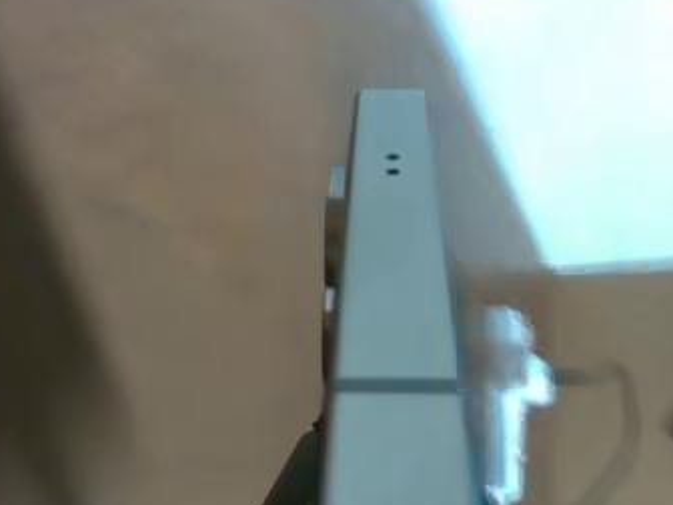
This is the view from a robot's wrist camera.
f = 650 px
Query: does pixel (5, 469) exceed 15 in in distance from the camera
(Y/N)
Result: N
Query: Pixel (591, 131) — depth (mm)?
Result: Around 781 mm
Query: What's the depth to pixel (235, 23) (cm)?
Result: Around 31.4 cm
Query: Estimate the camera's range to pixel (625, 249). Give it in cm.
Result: Around 110.4 cm
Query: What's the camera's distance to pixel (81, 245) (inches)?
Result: Around 8.8 in
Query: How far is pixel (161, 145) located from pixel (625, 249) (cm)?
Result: Around 102.2 cm
